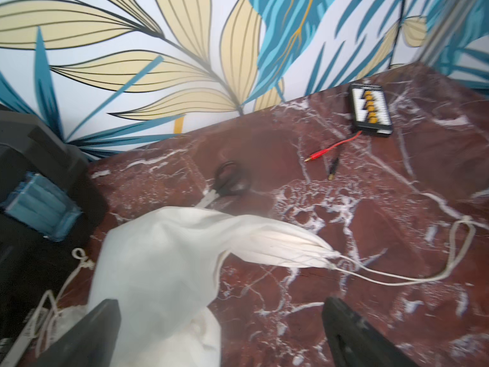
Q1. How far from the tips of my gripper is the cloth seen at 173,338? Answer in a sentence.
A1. The gap between the jaw tips and the cloth seen at 173,338 is about 15.5 cm.

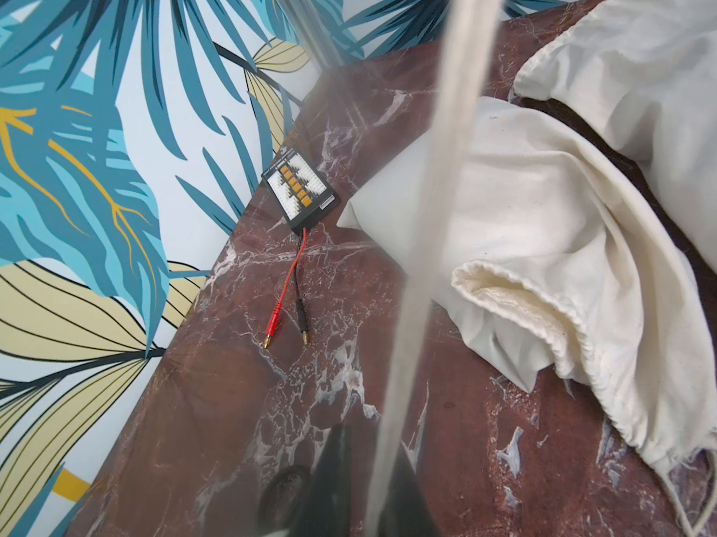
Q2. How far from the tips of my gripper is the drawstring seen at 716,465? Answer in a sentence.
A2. The gap between the jaw tips and the drawstring seen at 716,465 is about 20.2 cm.

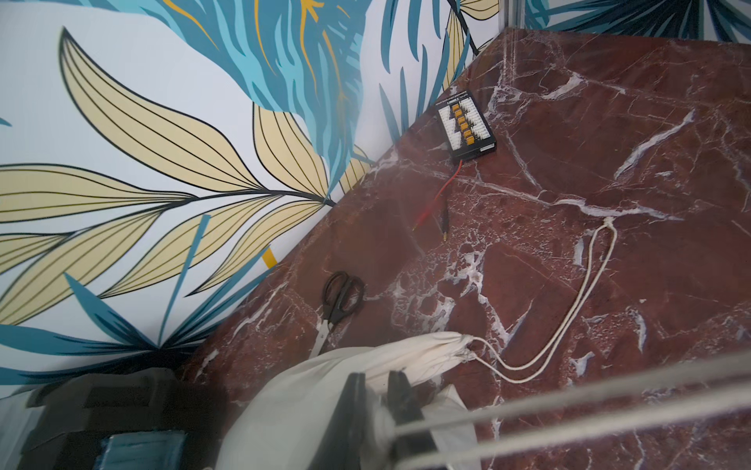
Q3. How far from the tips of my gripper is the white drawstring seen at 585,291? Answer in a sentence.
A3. The gap between the jaw tips and the white drawstring seen at 585,291 is about 29.9 cm.

